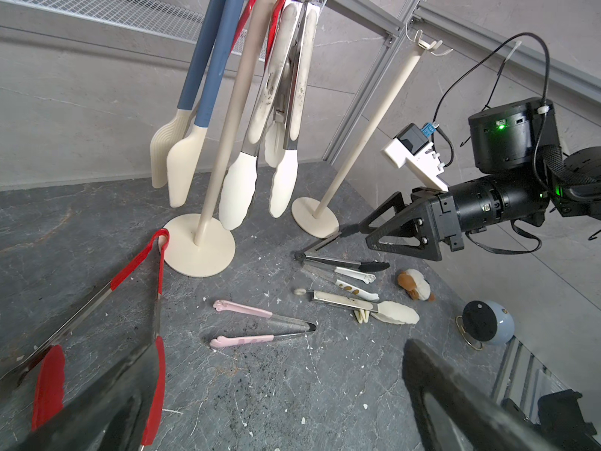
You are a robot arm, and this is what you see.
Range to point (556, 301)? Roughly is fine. 646 mm
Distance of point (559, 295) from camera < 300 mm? No
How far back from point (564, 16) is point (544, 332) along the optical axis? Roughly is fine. 142 mm
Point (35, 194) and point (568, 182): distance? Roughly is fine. 720 mm
